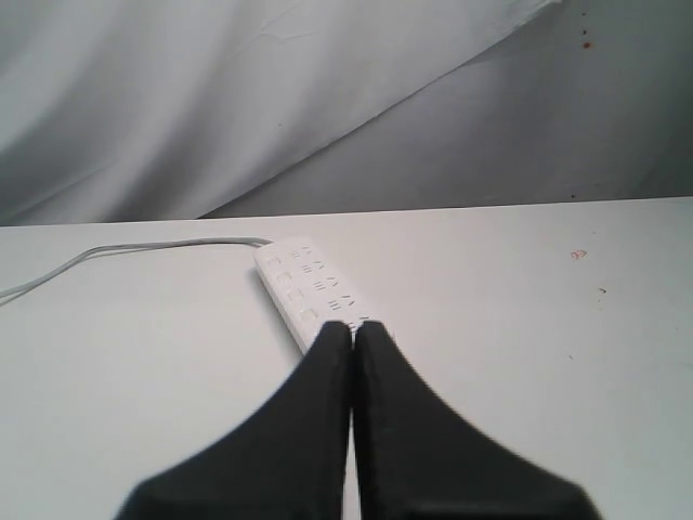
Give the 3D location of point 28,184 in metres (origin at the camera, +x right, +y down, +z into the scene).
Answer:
(-0.678, -0.114, 1.151)

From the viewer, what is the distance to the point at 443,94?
2.985 feet

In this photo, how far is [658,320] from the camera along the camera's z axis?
443 mm

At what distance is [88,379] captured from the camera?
0.48 metres

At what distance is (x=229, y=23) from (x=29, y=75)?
1.398 feet

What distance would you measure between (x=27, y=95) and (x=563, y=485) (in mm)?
1223

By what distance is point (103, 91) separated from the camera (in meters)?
1.01

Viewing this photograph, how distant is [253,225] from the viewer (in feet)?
2.50

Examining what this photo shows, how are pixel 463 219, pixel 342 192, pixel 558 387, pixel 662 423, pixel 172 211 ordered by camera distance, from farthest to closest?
pixel 172 211
pixel 342 192
pixel 463 219
pixel 558 387
pixel 662 423

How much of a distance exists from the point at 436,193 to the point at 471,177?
7.0 cm

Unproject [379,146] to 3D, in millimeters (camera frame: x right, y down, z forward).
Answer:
(61, -167, 977)

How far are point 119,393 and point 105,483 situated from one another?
0.328ft

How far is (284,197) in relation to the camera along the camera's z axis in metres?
1.07

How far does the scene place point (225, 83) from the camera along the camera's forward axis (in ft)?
3.17

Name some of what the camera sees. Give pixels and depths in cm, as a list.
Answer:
- power strip (304, 282): 53.2 cm

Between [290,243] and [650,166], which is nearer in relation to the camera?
[290,243]

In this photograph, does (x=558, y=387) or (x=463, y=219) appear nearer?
(x=558, y=387)

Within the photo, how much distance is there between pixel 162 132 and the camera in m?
1.03
